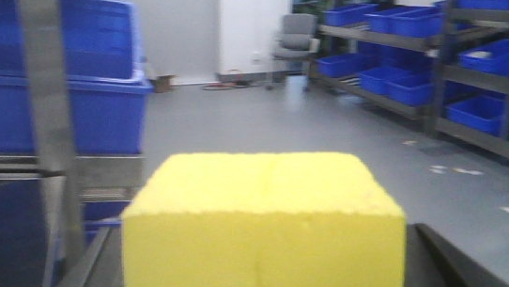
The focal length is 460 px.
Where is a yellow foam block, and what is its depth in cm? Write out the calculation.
Pixel: (262, 268)
Endpoints: (123, 262), (404, 262)
Span in the image = 404 - 123 = 281 px
Actual span: about 4.8 cm
Distance = focal length * actual span / span in the image = 460 * 4.8 / 281 = 7.9 cm
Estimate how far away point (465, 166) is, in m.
2.955
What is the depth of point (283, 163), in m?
0.095
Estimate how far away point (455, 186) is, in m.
2.672
